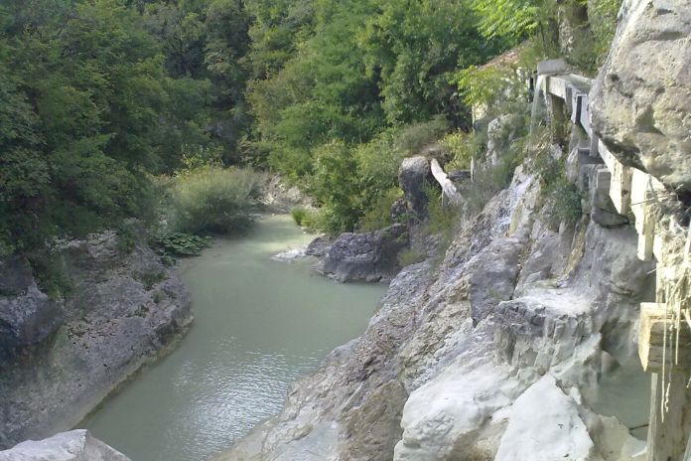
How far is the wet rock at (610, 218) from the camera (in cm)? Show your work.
Opposite edges: (590, 215), (628, 224)
Physical span ~ 30.8 cm
Span in pixels = sqrt((628 - 590)**2 + (224 - 215)**2) = 39 px
Focal length ~ 790 px
Distance from the camera = focal length * physical span / span in pixels = 790 * 30.8 / 39 = 623.9 cm
